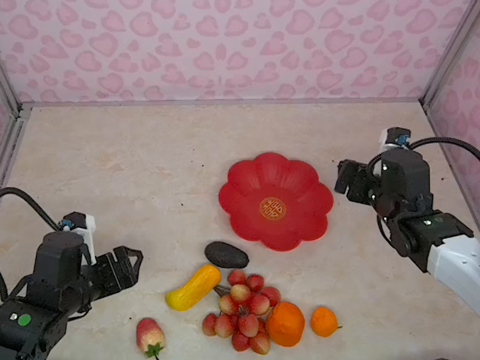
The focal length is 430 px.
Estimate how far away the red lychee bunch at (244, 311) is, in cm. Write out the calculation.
Physical span ≈ 14.3 cm
Opposite edges: (232, 347), (256, 275)
Span in the image = √((256 − 232)² + (347 − 275)²) = 76 px
Depth = focal length × physical span ÷ span in the image = 430 × 14.3 ÷ 76 = 80.9 cm
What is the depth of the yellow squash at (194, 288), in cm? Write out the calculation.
Physical span ≈ 12.3 cm
Opposite edges: (169, 307), (220, 269)
Span in the image = √((220 − 169)² + (307 − 269)²) = 64 px
Depth = focal length × physical span ÷ span in the image = 430 × 12.3 ÷ 64 = 82.6 cm
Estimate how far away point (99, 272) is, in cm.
69.9
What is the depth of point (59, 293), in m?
0.584
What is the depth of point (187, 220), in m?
0.994
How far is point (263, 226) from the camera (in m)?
0.984
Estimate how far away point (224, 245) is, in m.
0.919
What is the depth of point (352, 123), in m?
1.202
